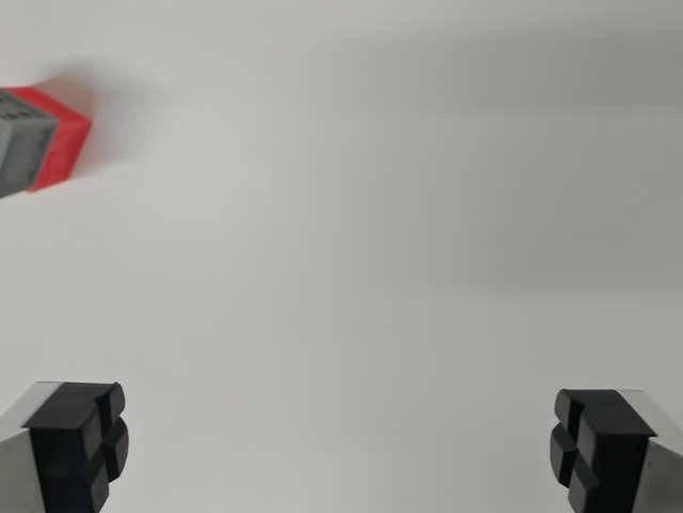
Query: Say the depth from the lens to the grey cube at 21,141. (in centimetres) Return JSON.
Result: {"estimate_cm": 33.8}
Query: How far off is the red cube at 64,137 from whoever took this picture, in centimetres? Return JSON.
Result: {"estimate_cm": 39.1}
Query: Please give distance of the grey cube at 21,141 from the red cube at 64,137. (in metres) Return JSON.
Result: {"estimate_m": 0.054}
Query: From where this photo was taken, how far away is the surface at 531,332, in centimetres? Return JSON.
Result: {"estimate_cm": 45.8}
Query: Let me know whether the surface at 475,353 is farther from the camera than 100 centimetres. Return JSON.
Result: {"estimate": false}
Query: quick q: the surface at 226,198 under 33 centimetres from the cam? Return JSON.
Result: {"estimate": false}
